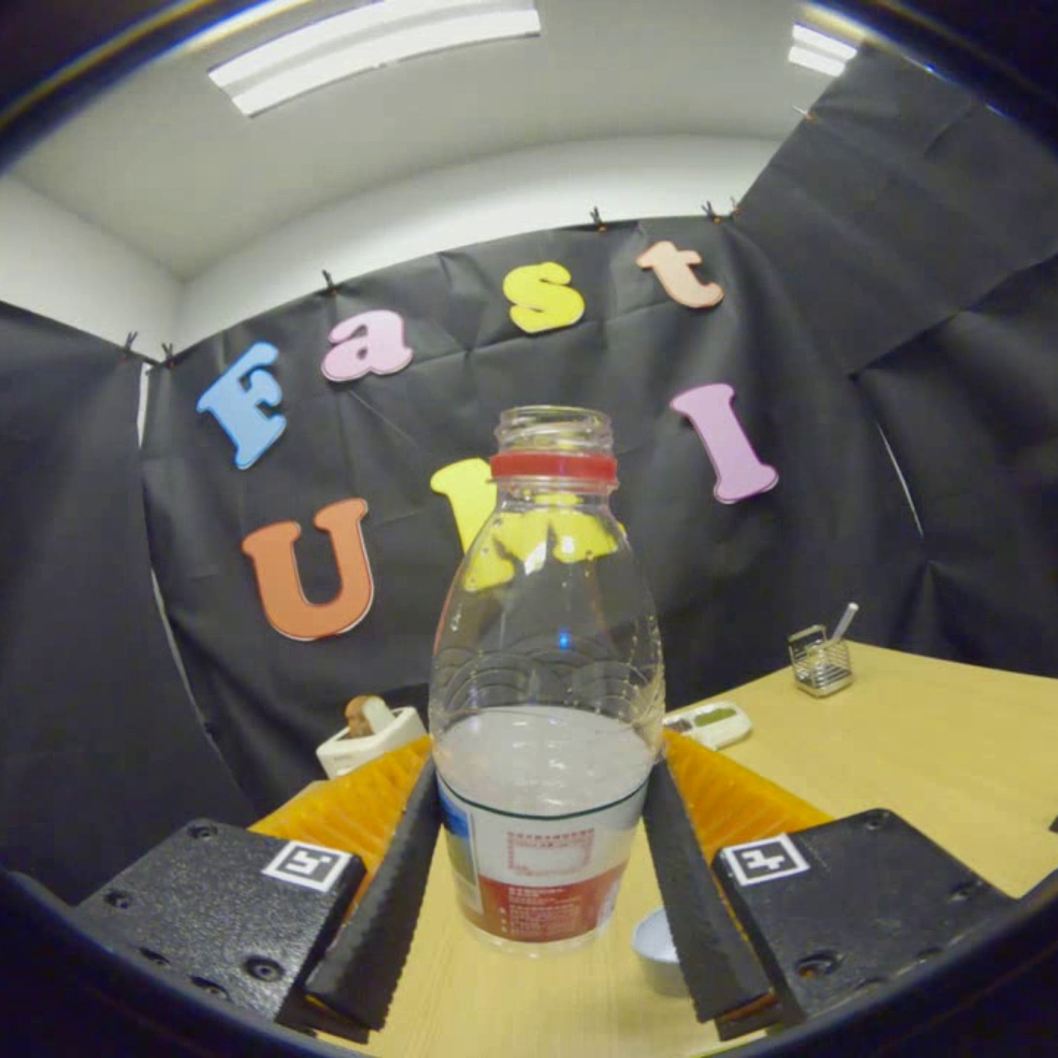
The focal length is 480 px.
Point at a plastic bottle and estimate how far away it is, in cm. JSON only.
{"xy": [547, 644], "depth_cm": 10.0}
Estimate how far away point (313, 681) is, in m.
0.872
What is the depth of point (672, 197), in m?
1.135
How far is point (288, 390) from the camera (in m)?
1.001
